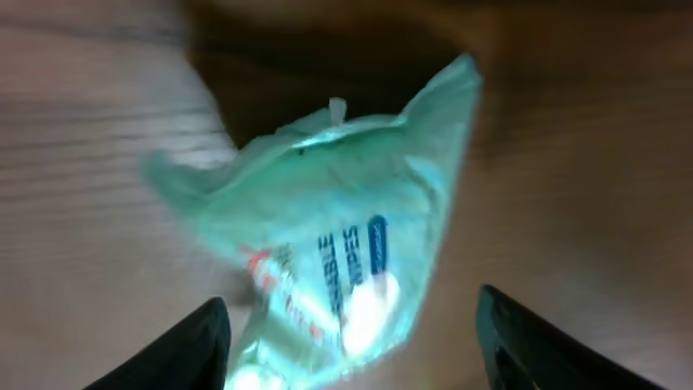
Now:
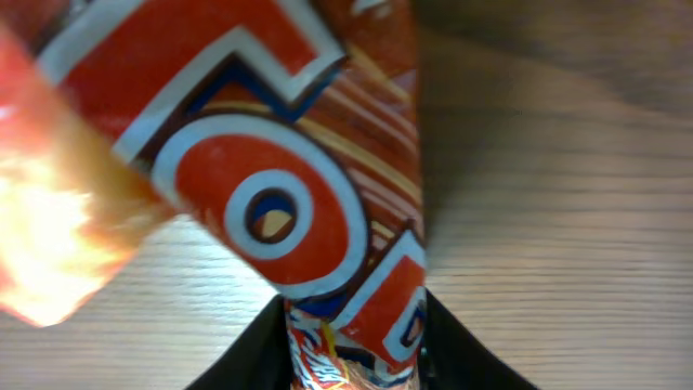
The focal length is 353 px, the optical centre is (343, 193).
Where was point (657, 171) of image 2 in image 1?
[34, 156]
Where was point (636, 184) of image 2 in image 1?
[27, 169]
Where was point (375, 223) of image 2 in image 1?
moved
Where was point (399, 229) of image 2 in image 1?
moved
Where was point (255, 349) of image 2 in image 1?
on the gripper
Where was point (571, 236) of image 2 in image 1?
[26, 220]
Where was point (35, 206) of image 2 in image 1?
out of view
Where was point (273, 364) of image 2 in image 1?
on the gripper
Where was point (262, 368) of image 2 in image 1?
on the gripper
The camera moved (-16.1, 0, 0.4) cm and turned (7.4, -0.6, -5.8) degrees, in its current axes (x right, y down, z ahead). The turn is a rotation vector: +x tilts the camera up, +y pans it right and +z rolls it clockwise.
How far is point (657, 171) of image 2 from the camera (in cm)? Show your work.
Match in image 1: (34, 156)
Lens distortion: small
Without the rotation = (34, 156) rotated by (-7.4, 0.6, 5.8) degrees = (47, 172)
Parallax in x = 47 − 657 = -610 px
Pixels from centre = 47 − 343 = -296 px
Depth = (focal length × move right − pixels from centre × move ahead) / parallax = (353 × (-16.1) − (-296) × 0.4) / (-610) = (-5683.3 − (-118.4)) / (-610) = -5564.9 / (-610) = 9.1 cm
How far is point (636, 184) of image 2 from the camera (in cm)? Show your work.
Match in image 1: (27, 169)
Lens distortion: small
Without the rotation = (27, 169) rotated by (-7.4, 0.6, 5.8) degrees = (37, 183)
Parallax in x = 37 − 636 = -599 px
Pixels from centre = 37 − 343 = -306 px
Depth = (focal length × move right − pixels from centre × move ahead) / parallax = (353 × (-16.1) − (-306) × 0.4) / (-599) = (-5683.3 − (-122.4)) / (-599) = -5560.9 / (-599) = 9.3 cm
